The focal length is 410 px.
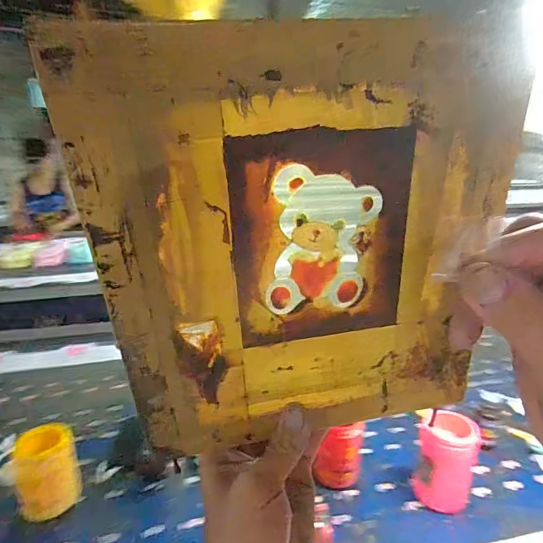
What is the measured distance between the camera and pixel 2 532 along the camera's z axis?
75.0 centimetres

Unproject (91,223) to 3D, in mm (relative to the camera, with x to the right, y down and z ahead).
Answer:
(-86, -23, 194)

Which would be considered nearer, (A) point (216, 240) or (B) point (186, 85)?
(B) point (186, 85)

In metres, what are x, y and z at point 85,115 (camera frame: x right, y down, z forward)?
(-0.079, -0.067, 0.173)

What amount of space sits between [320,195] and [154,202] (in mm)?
85

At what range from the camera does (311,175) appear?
209 millimetres

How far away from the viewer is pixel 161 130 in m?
0.183

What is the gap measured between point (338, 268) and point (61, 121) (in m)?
0.158

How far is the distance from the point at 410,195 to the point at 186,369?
0.167 meters

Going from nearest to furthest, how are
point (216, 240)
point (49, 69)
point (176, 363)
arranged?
point (49, 69) < point (216, 240) < point (176, 363)

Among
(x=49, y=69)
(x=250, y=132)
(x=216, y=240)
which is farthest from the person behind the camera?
(x=216, y=240)

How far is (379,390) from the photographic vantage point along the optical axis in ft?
0.968

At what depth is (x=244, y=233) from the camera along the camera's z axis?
0.216 m

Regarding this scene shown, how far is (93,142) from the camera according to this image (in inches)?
7.03

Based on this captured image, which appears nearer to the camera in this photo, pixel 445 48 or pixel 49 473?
pixel 445 48

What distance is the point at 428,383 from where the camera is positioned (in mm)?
303

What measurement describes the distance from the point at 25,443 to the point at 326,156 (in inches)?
33.48

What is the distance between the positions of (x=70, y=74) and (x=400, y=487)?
89.7 centimetres

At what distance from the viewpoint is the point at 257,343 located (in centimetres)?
25.2

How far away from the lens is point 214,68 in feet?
0.577

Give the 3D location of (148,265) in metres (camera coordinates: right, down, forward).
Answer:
(-0.064, -0.003, 0.212)

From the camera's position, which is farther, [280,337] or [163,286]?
[280,337]

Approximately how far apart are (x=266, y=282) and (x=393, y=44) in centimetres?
13.4
